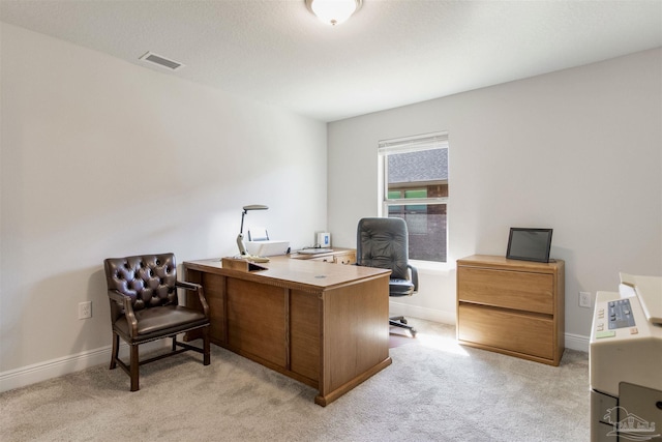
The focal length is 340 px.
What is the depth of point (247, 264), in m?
2.700
